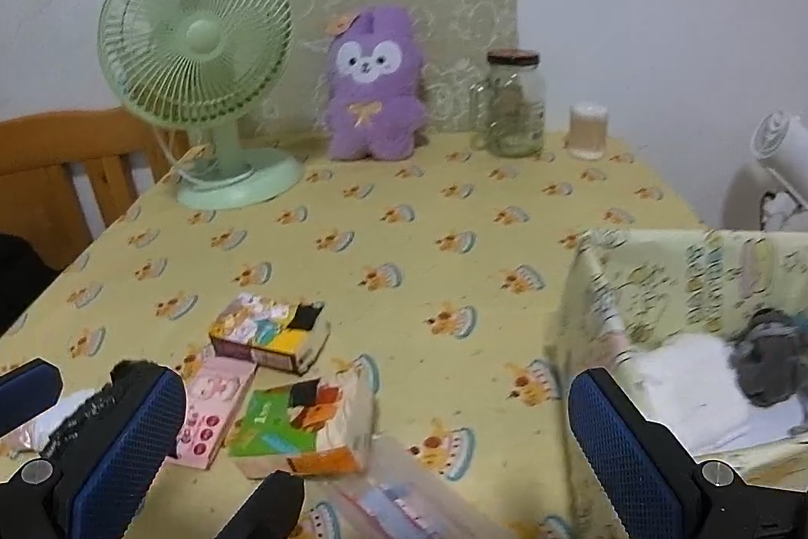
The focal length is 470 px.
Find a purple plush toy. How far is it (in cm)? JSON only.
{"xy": [377, 112], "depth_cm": 61.5}
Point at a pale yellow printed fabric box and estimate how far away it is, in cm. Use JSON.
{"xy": [637, 288], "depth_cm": 24.7}
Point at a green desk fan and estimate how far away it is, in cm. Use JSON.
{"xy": [194, 25], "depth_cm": 40.8}
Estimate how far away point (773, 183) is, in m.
0.57
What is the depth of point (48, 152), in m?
0.78
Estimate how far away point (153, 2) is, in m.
0.40
